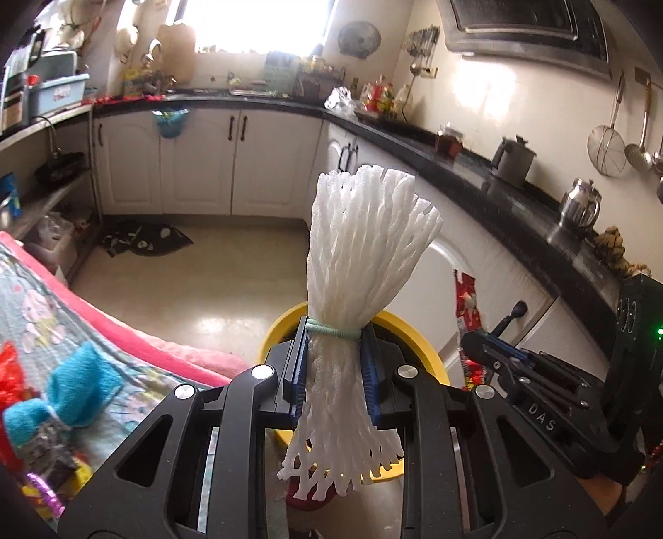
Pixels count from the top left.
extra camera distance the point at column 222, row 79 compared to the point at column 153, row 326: 0.448 meters
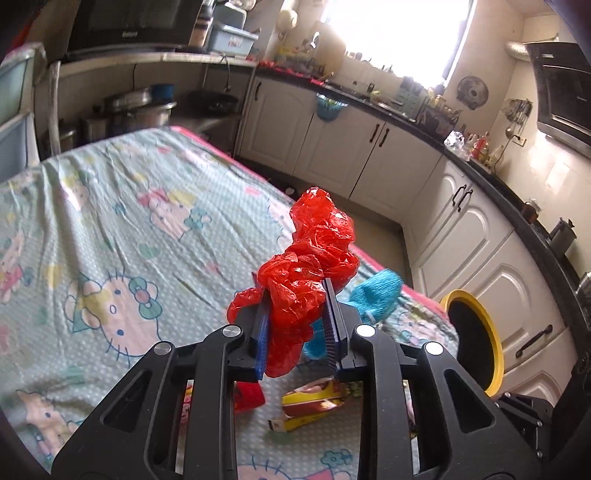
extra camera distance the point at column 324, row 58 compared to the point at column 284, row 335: 1.252 meters
